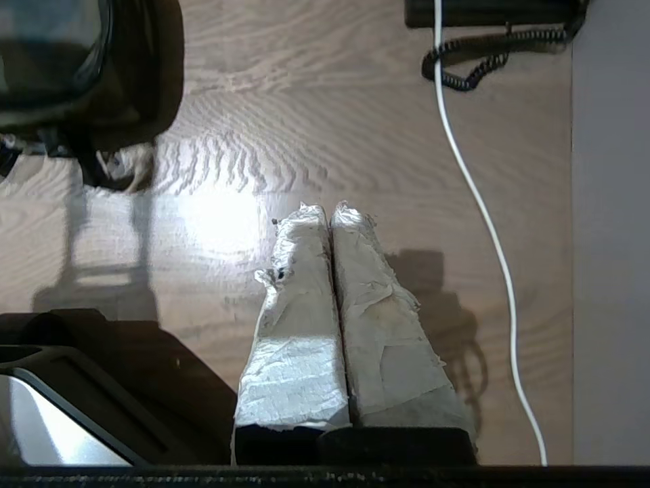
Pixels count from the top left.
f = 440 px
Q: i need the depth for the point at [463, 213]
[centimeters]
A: It's about 58.5 centimeters away.
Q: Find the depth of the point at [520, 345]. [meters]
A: That's 0.604 meters.
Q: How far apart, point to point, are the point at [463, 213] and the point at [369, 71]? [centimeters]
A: Somewhere around 22.1 centimeters.
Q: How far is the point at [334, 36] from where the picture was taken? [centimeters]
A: 57.0 centimeters or so.
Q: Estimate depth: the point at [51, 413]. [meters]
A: That's 0.333 meters.
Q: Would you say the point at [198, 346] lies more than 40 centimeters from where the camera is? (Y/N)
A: Y
